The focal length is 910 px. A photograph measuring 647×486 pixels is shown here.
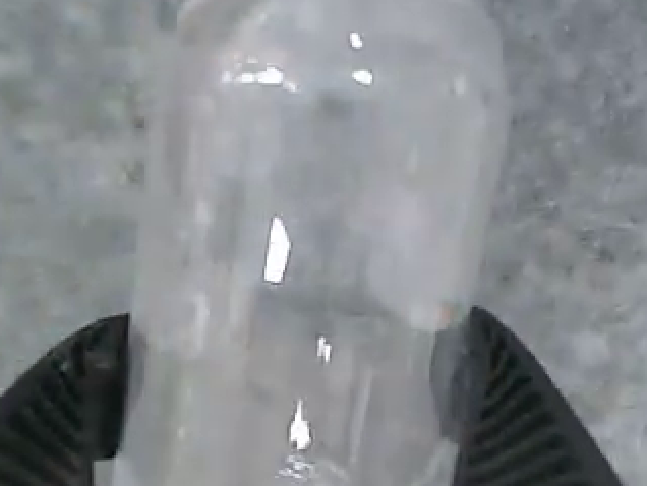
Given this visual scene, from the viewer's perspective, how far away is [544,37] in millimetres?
179

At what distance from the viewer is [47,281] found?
7.10 inches

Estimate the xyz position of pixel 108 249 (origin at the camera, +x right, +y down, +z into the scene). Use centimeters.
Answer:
(-4.2, 0.1, 18.0)

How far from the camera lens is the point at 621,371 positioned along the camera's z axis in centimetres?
20.3

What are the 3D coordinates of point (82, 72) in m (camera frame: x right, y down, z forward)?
(-0.045, -0.032, 0.170)

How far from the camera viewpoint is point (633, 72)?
184 mm

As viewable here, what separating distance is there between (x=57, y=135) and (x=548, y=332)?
0.358 ft

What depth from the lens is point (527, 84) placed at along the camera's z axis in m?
0.18

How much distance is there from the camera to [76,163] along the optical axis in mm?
174

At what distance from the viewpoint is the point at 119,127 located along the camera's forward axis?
17.3 cm

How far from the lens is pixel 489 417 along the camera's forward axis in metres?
0.11

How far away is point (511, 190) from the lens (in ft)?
0.61

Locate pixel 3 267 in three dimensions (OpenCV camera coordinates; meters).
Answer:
(-0.062, 0.005, 0.179)

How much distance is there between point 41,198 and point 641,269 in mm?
124
